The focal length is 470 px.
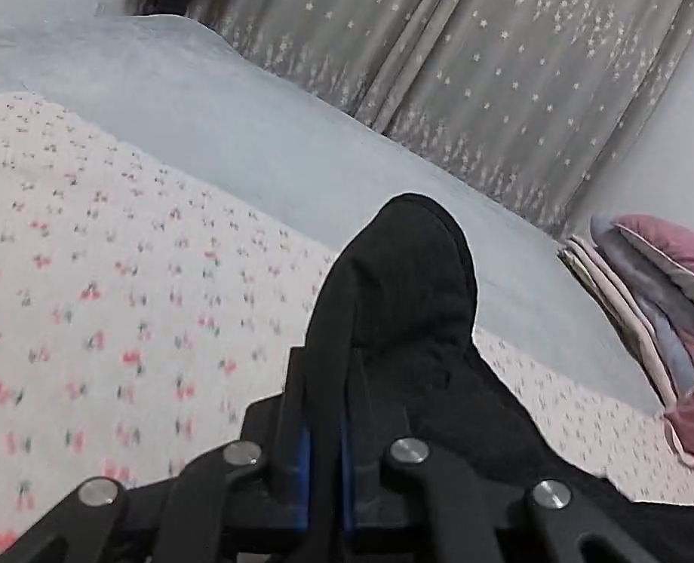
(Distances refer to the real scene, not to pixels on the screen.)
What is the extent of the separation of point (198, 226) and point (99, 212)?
0.097 metres

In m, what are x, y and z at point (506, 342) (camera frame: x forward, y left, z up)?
(0.553, -0.198, -0.077)

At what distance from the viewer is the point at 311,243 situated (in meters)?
0.513

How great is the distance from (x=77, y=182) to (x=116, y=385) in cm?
22.8

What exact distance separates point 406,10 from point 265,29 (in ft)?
2.288

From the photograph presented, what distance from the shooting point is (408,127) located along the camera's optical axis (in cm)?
225.6

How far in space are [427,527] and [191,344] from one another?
0.878 feet

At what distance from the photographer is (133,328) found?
0.946ft

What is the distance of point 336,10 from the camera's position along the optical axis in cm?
197.0

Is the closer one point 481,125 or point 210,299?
point 210,299

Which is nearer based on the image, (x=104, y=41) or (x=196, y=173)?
(x=196, y=173)

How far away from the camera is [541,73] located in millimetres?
2068

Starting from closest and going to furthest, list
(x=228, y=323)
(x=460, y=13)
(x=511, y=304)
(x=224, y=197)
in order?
(x=228, y=323) → (x=224, y=197) → (x=511, y=304) → (x=460, y=13)

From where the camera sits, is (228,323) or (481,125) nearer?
(228,323)

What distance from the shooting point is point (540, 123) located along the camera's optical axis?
2206 millimetres

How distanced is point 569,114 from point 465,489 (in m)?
2.565

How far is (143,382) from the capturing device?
10.20 inches

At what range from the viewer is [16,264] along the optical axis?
0.265 m

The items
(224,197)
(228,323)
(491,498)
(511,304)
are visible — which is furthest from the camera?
(511,304)

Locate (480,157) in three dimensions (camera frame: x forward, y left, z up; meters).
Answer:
(2.315, -0.703, 0.642)

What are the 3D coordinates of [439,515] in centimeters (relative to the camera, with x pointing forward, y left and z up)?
(6.8, -1.5, -3.8)

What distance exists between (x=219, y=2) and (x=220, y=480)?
244.9cm

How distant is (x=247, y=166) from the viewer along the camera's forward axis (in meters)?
0.602
